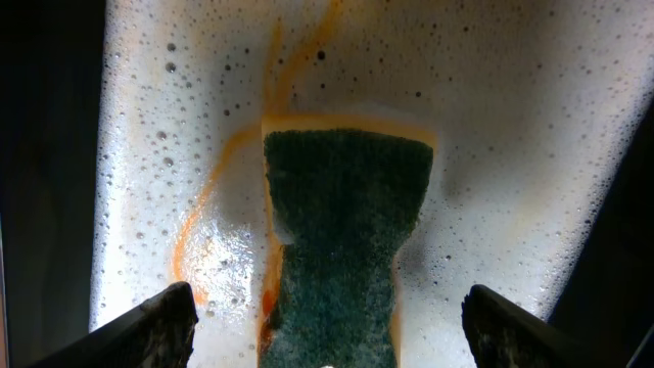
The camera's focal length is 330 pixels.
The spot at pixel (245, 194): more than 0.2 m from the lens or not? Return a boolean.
false
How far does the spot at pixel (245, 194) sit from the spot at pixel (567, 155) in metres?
roughly 0.116 m
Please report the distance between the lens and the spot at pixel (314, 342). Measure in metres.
roughly 0.110 m
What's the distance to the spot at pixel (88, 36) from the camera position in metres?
roughly 0.107 m
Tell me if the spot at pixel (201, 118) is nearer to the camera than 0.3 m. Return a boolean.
true
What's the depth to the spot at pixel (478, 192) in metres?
roughly 0.121 m
